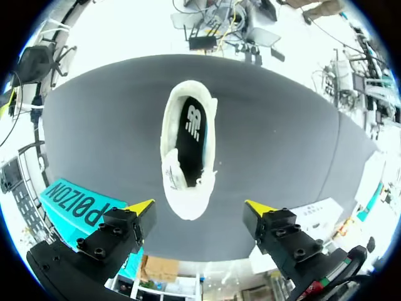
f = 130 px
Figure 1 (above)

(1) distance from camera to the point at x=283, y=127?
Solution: 0.274 m
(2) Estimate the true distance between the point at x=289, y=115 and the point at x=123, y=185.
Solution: 0.476 m
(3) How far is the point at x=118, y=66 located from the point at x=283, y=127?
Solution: 0.436 m
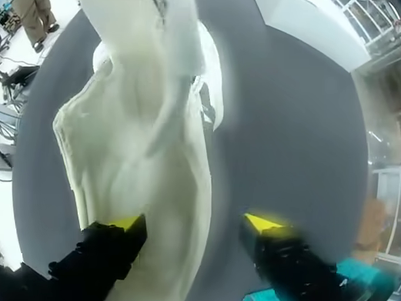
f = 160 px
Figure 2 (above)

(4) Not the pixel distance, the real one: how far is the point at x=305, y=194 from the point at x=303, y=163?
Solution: 0.043 m
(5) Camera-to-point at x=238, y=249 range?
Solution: 0.162 m
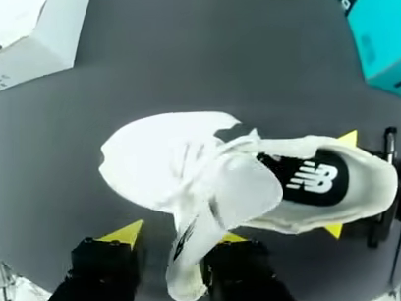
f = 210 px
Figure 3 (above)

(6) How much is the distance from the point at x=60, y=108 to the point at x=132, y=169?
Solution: 0.176 m
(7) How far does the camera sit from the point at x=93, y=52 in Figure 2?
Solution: 0.168 m
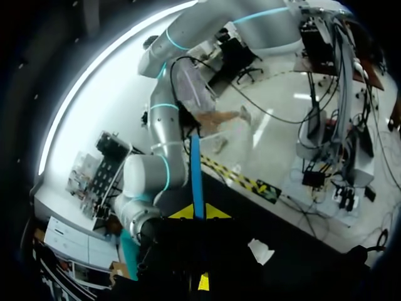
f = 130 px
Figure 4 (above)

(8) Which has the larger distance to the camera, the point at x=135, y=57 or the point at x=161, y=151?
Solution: the point at x=135, y=57
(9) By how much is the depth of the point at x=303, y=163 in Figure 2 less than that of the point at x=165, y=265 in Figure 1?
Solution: 1.027 m
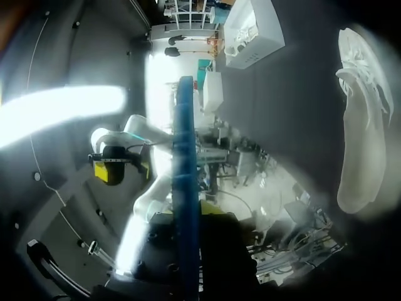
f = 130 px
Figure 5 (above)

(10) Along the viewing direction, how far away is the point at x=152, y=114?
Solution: 4.190 m
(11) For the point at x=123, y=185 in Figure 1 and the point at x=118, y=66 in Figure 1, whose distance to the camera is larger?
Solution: the point at x=123, y=185 in Figure 1
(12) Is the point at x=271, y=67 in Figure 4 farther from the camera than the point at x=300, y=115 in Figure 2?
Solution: yes
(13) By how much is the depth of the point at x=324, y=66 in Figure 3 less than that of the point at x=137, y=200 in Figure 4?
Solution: 0.040 m
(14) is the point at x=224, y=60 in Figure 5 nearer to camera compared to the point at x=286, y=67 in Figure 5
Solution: no
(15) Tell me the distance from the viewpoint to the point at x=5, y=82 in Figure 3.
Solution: 0.230 m
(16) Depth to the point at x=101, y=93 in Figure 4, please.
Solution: 1.970 m
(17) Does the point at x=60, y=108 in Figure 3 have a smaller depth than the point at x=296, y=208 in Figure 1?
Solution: yes
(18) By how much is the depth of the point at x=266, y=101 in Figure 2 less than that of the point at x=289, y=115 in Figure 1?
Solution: 0.073 m
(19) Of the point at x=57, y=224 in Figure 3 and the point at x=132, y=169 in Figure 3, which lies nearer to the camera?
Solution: the point at x=132, y=169 in Figure 3
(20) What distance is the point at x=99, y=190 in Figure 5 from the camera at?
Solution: 2.393 m
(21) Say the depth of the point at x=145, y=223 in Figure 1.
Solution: 0.085 m
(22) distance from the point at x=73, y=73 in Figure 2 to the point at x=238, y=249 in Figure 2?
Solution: 0.320 m
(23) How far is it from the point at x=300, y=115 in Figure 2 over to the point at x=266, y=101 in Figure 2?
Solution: 0.060 m
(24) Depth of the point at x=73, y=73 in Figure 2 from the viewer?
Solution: 0.159 m
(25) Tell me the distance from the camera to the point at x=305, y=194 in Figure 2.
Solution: 0.184 m
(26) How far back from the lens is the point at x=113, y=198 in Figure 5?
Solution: 2.921 m
